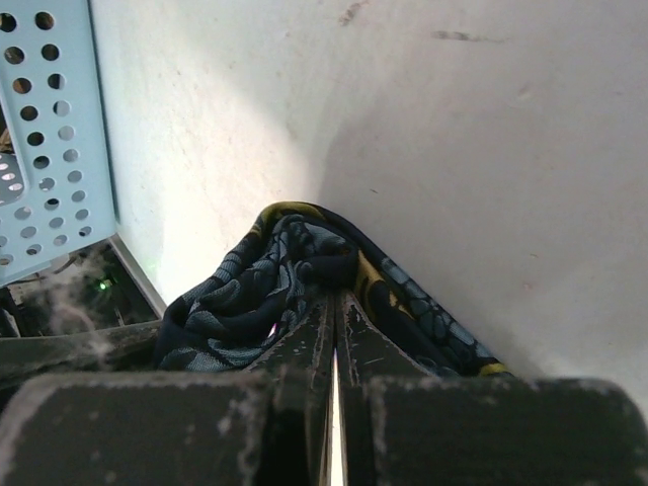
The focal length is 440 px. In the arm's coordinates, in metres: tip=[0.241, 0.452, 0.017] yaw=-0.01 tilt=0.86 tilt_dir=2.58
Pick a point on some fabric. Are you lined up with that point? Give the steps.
Fabric: at (305, 255)
Where the gripper would land if it went straight down: (350, 286)
Offset right in the picture ≈ -0.001 m
Offset up in the picture ≈ 0.020 m
Picture right, in the arm's axes = (cos(yaw), sin(yaw)) = (cos(-0.01), sin(-0.01)) = (1.000, -0.010)
Picture up, in the arm's axes = (-sin(yaw), cos(yaw)) = (0.010, 1.000)
Move = offset right × picture right + offset up × picture up = -0.001 × (1.000, -0.010) + 0.020 × (0.010, 1.000) = (-0.001, 0.020) m
Target = tip + move = (0.241, 0.452) + (-0.001, 0.020) = (0.240, 0.472) m
Length of the move = √((-0.001)² + 0.020²) = 0.02002 m
Lined up (within 0.02 m)? 0.02002 ≥ 0.02, so no
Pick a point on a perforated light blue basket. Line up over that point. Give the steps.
Perforated light blue basket: at (45, 187)
Where the gripper would land if it went straight down: (350, 286)
Offset right in the picture ≈ -0.203 m
Offset up in the picture ≈ 0.000 m
Picture right, in the arm's axes = (cos(yaw), sin(yaw)) = (cos(-0.01), sin(-0.01)) = (1.000, -0.010)
Picture up, in the arm's axes = (-sin(yaw), cos(yaw)) = (0.010, 1.000)
Move = offset right × picture right + offset up × picture up = -0.203 × (1.000, -0.010) + 0.000 × (0.010, 1.000) = (-0.203, 0.002) m
Target = tip + move = (0.241, 0.452) + (-0.203, 0.002) = (0.038, 0.454) m
Length of the move = √((-0.203)² + 0.002²) = 0.203 m
Lined up before the move (within 0.02 m)? 0.203 ≥ 0.02, so no
